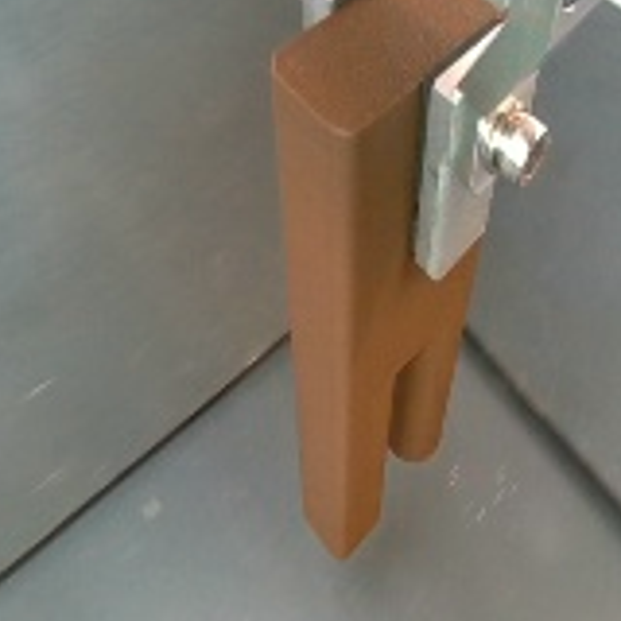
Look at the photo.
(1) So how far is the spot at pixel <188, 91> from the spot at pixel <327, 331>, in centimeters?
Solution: 20.8cm
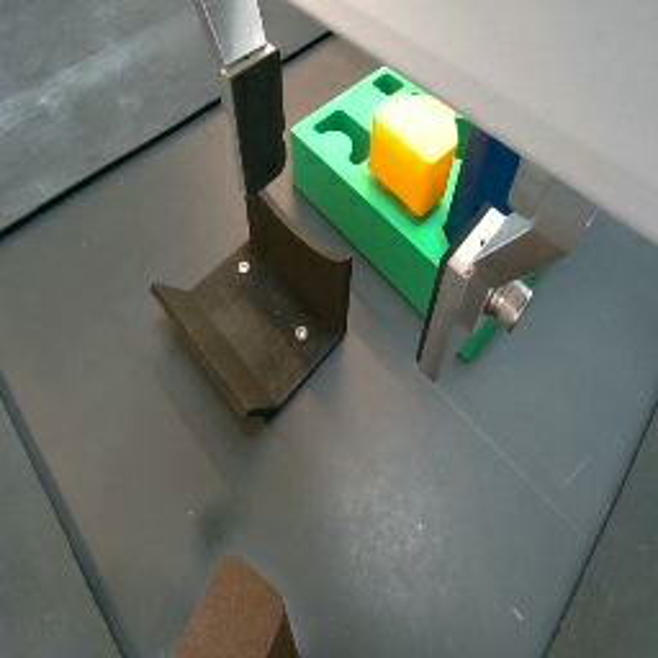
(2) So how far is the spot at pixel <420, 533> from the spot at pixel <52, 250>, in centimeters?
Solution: 38.0cm
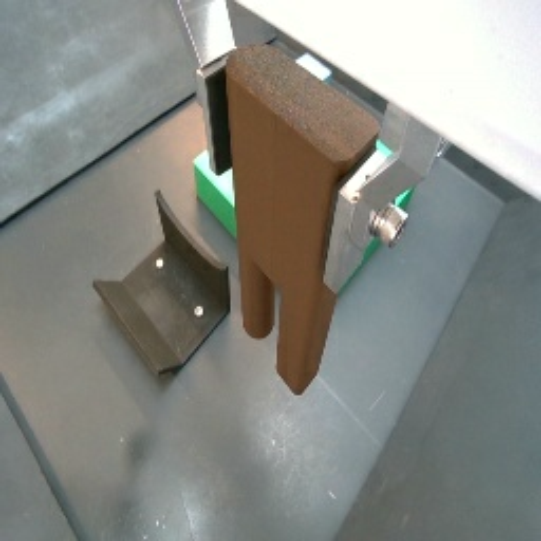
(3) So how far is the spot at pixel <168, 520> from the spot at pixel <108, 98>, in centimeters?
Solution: 45.7cm
